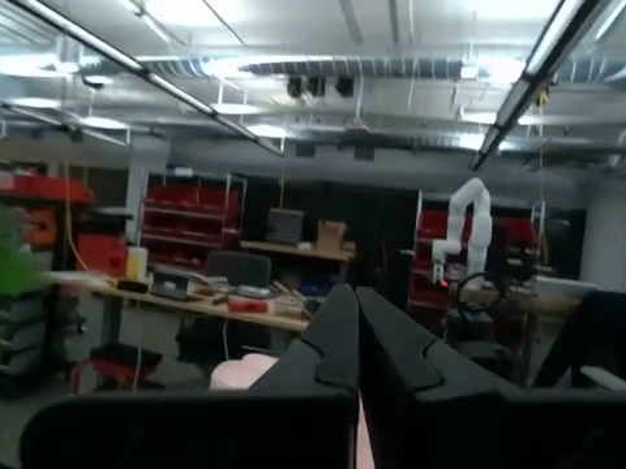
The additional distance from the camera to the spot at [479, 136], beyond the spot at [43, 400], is 1.82 m.
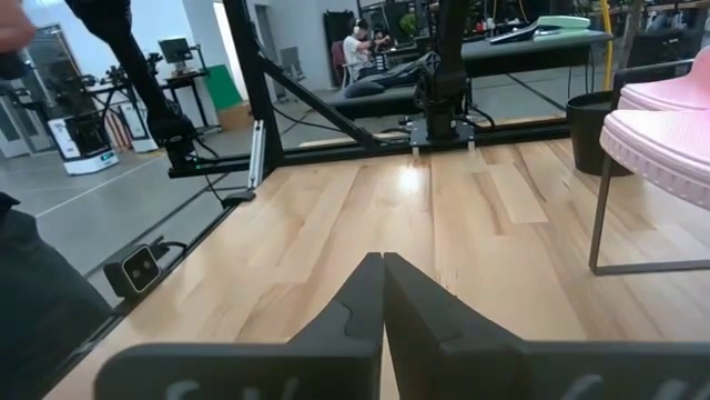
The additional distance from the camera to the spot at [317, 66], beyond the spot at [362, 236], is 4.39 m.
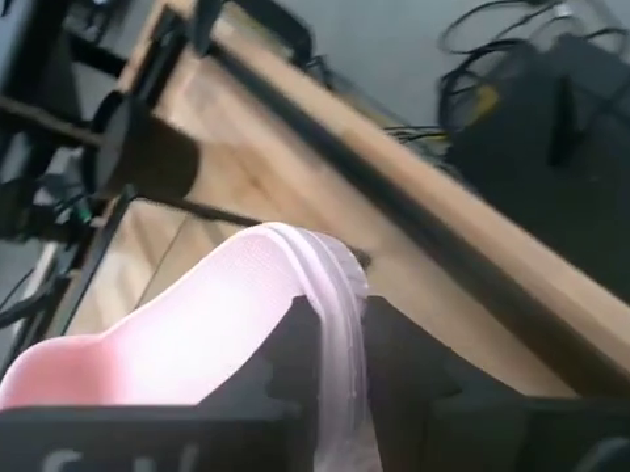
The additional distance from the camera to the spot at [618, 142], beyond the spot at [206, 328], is 0.34 m.
